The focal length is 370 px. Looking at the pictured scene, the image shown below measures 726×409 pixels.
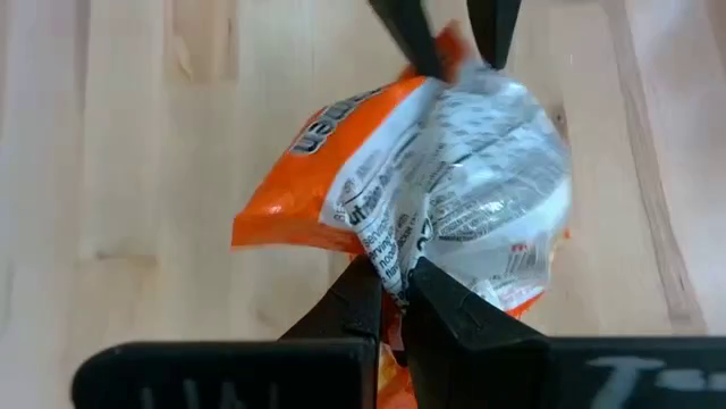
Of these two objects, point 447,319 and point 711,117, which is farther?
point 711,117

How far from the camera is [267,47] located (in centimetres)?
20.4

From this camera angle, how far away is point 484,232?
0.10 metres

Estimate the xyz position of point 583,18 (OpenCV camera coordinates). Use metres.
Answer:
(0.124, -0.103, 0.203)

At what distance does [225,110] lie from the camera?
0.20 metres

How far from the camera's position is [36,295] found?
0.610 ft

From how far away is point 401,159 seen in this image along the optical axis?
0.10m

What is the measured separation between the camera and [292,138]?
196mm

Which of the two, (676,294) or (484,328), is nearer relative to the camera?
(484,328)

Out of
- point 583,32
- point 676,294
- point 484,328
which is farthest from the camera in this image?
point 583,32

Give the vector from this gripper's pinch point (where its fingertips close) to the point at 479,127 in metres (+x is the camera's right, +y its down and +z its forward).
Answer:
(0.026, -0.042, 0.003)

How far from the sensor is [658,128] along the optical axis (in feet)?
0.63

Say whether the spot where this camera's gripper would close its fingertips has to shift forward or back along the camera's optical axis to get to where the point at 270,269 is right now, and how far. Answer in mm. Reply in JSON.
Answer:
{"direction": "forward", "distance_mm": 77}

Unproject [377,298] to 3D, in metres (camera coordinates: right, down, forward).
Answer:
(0.003, 0.019, 0.073)

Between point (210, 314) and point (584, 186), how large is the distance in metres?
0.20

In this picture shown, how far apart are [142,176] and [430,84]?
15.8cm

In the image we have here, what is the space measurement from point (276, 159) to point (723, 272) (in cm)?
23.1

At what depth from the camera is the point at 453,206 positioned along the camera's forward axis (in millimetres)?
101

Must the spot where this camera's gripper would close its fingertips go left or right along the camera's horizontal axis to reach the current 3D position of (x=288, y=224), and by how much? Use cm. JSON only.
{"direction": "left", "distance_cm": 2.7}

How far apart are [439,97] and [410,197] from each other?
3.9 centimetres

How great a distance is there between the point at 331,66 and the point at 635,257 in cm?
18.5

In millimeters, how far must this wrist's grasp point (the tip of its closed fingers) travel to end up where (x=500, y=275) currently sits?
32

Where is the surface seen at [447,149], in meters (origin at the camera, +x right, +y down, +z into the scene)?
(0.025, -0.016, 0.106)

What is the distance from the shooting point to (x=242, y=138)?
19.6cm

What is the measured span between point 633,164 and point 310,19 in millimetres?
189

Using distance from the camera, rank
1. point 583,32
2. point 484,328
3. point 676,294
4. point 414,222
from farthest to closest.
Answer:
point 583,32 → point 676,294 → point 414,222 → point 484,328

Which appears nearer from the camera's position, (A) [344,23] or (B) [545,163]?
(B) [545,163]
